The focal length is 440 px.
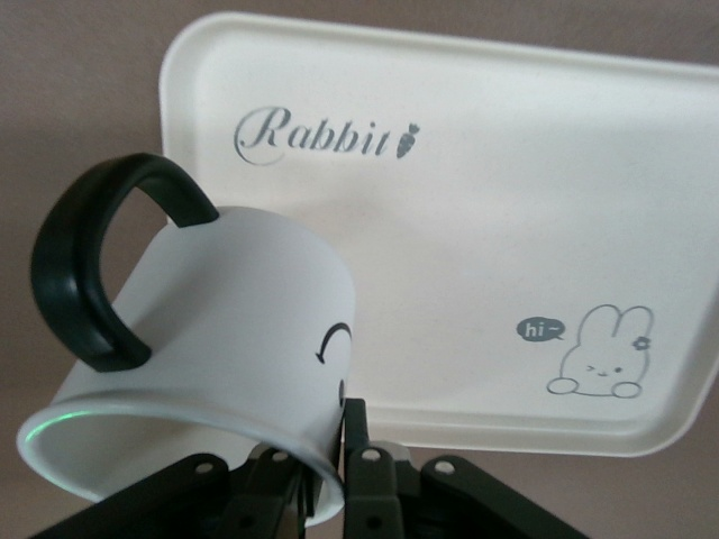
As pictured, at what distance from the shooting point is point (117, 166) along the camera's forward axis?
0.361 feet

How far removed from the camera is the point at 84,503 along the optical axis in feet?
0.969

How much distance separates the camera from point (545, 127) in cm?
20.6

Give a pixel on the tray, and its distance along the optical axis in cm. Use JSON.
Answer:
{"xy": [506, 170], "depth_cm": 21.3}

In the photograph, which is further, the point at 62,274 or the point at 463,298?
the point at 463,298

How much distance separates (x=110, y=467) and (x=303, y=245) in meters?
0.102

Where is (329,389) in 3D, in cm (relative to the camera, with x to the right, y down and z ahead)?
(-1.1, 3.7, 13.9)

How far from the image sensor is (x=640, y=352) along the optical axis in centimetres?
25.5

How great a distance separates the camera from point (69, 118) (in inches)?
8.00

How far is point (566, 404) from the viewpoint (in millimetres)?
268

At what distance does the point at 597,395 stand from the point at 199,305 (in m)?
0.245

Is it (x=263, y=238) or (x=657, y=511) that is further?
(x=657, y=511)

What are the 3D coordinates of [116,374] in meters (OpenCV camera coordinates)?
(-0.062, 0.025, 0.109)

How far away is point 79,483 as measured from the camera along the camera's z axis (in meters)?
0.140

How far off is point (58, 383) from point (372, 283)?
198 millimetres

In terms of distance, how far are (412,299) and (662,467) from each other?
0.710ft

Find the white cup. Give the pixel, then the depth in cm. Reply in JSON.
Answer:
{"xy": [226, 336], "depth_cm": 12.4}

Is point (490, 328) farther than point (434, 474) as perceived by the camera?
Yes

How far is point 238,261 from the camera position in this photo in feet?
0.472
